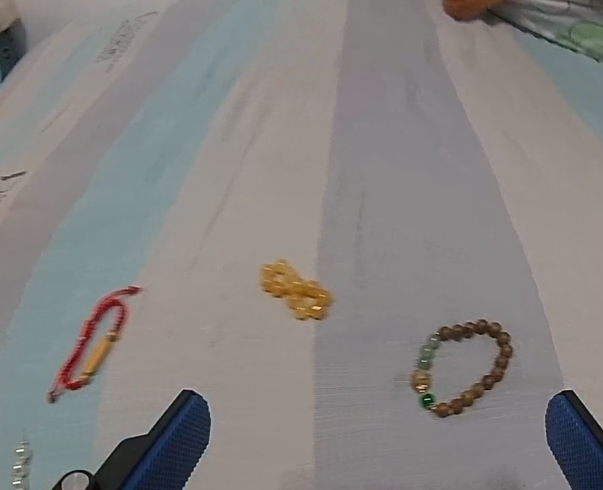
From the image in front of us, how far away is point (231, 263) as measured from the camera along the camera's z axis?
31.3 cm

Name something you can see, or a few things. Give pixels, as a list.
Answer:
- short silver chain (21, 465)
- red cord bracelet (93, 347)

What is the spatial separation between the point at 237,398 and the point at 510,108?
407mm

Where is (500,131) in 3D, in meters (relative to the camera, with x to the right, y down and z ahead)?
(0.197, -0.121, 0.381)

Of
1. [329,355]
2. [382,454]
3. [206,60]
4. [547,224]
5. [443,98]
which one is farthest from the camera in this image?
[206,60]

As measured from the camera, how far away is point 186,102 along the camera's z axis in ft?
1.778

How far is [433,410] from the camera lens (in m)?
0.208

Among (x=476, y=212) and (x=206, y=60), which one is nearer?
(x=476, y=212)

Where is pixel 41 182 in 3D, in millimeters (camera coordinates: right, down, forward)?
(-366, -92, 497)

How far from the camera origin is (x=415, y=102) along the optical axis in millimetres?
442

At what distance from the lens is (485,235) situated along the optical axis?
0.285 meters

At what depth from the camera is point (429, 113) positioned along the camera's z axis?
421 mm

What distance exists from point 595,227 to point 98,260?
42.5 cm

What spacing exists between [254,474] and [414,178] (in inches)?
10.29

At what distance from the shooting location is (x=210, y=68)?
2.021 ft

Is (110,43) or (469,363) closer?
(469,363)

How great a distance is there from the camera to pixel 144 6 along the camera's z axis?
0.938 metres

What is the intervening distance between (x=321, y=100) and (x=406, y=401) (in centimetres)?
36.8
